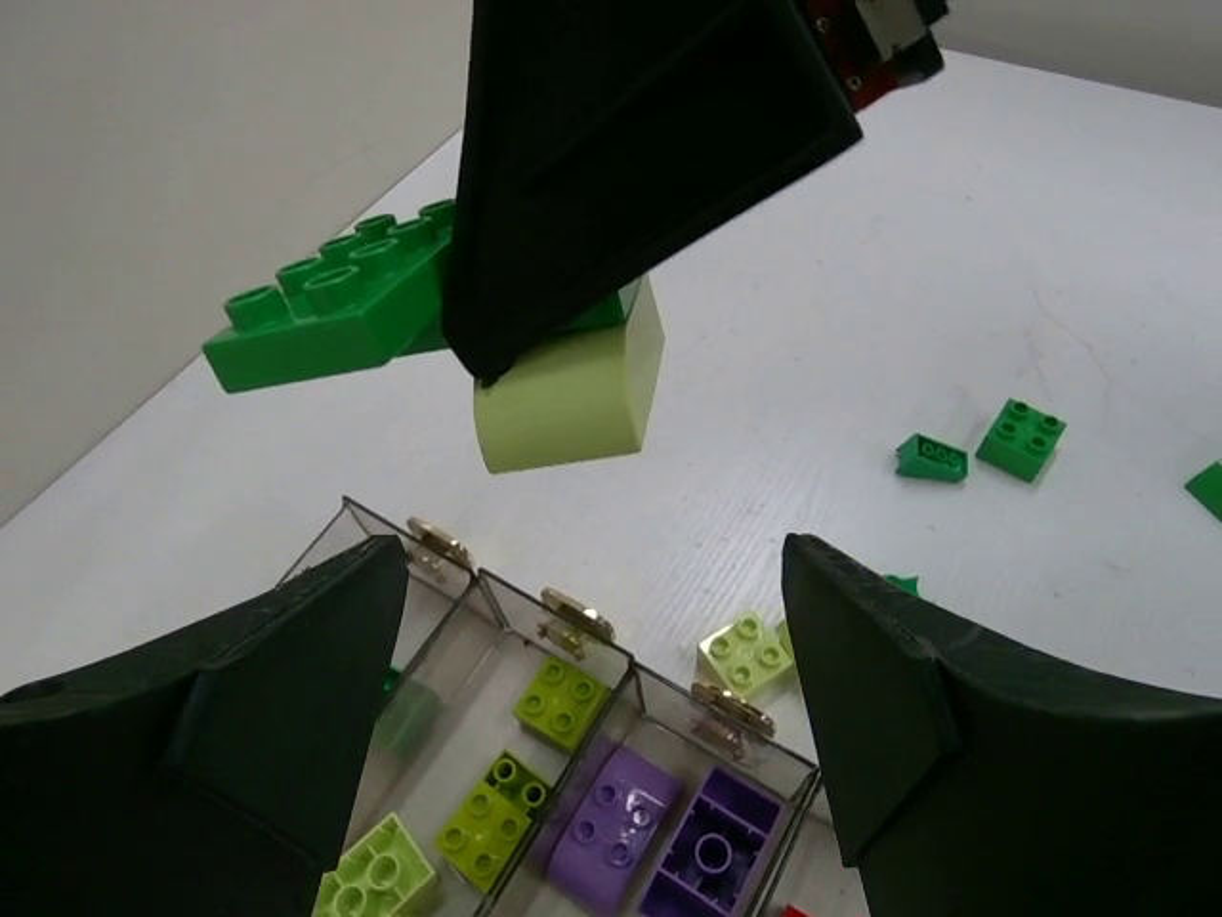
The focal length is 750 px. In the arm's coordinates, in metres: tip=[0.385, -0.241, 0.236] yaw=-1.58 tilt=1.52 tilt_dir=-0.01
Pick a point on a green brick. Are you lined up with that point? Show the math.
Green brick: pixel (562, 702)
Spot straight below the gripper: (655, 786)
Offset right in the image ~ -0.040 m
Offset up in the image ~ 0.038 m
Image right, in the arm's axes = (cos(yaw), sin(yaw)) = (cos(-1.58), sin(-1.58)) = (-0.009, -1.000)
Image up, in the arm's axes = (-sin(yaw), cos(yaw)) = (1.000, -0.009)
Move = offset right * image right + offset up * image up = -0.040 * (-0.009, -1.000) + 0.038 * (1.000, -0.009) = (0.038, 0.040) m
Goal = tip + move = (0.385, -0.241) + (0.038, 0.040) = (0.423, -0.201) m
Length of the move = sqrt(0.038**2 + 0.040**2) = 0.055 m
Lined up (within 0.02 m)? 0.055 >= 0.02, so no
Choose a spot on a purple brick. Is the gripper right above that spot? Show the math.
Purple brick: pixel (600, 851)
Spot straight below the gripper: (655, 786)
Offset right in the image ~ -0.024 m
Offset up in the image ~ -0.023 m
Image right, in the arm's axes = (cos(yaw), sin(yaw)) = (cos(-1.58), sin(-1.58)) = (-0.009, -1.000)
Image up, in the arm's axes = (-sin(yaw), cos(yaw)) = (1.000, -0.009)
Move = offset right * image right + offset up * image up = -0.024 * (-0.009, -1.000) + (-0.023) * (1.000, -0.009) = (-0.023, 0.024) m
Goal = tip + move = (0.385, -0.241) + (-0.023, 0.024) = (0.362, -0.217) m
Length of the move = sqrt((-0.023)**2 + 0.024**2) = 0.033 m
Lined up (within 0.02 m)? 0.033 >= 0.02, so no
